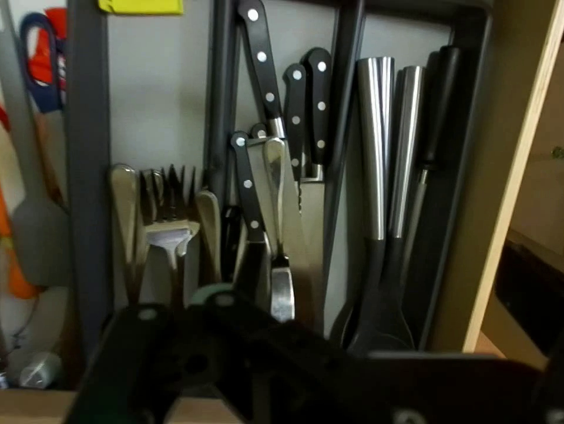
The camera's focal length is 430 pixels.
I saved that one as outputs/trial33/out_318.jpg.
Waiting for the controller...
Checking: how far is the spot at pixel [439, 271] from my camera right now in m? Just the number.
0.432

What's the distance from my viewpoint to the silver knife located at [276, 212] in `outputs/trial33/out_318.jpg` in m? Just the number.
0.416

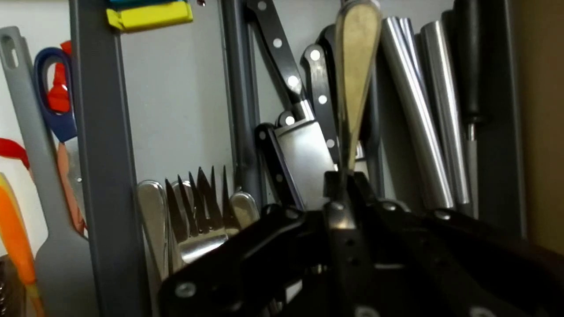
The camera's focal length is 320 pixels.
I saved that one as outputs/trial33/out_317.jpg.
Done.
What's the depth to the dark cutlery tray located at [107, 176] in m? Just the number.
0.256

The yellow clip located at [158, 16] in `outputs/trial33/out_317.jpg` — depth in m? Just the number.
0.266

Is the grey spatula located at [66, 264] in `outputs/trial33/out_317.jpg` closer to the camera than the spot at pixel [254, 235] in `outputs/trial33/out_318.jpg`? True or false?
True.

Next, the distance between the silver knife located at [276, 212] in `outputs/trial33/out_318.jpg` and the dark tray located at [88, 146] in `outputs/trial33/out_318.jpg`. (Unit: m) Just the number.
0.175

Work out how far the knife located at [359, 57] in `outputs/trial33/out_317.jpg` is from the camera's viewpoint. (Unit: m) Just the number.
0.149

